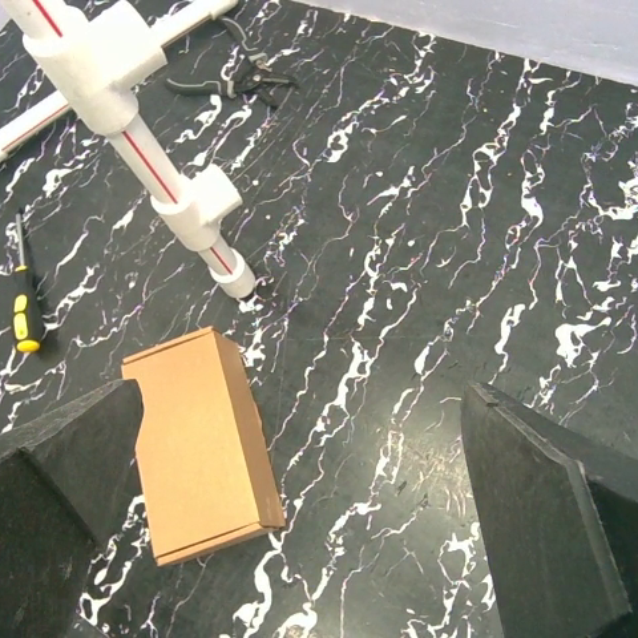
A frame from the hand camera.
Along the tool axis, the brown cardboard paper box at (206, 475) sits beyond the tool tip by 0.128 m.
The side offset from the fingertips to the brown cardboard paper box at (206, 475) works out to 0.089 m left.
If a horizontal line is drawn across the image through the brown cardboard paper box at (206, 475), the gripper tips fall above it.
